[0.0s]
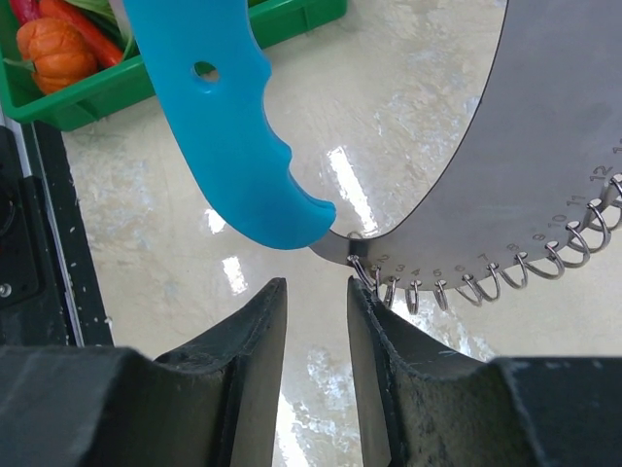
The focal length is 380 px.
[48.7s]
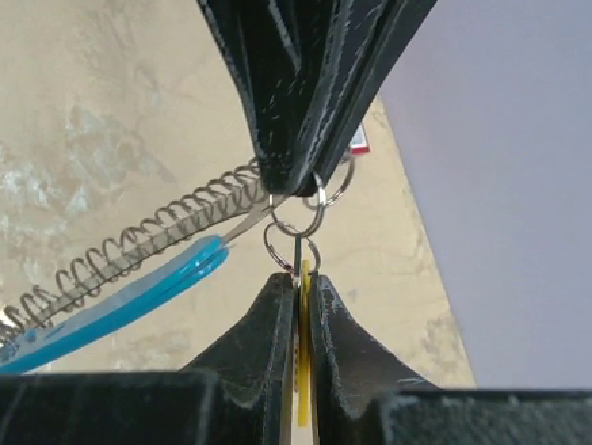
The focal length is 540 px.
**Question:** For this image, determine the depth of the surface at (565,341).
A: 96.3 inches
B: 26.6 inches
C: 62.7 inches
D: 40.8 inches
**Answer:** B

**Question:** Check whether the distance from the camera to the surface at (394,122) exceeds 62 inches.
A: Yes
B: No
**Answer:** B

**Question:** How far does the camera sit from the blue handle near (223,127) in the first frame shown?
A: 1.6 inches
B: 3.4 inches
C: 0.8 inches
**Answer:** B

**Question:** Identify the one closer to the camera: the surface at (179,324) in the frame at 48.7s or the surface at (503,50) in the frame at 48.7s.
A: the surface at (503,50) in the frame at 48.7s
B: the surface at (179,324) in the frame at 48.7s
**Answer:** B

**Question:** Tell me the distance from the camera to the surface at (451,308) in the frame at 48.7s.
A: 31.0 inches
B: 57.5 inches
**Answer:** A

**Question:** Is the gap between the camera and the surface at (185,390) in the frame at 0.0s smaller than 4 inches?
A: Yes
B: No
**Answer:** A

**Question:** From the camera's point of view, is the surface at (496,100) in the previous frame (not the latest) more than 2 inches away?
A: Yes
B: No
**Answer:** A

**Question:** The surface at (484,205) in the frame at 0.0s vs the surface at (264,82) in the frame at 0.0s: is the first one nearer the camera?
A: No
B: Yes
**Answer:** A

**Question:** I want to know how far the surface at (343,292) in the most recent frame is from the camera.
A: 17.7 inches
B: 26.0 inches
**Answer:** B

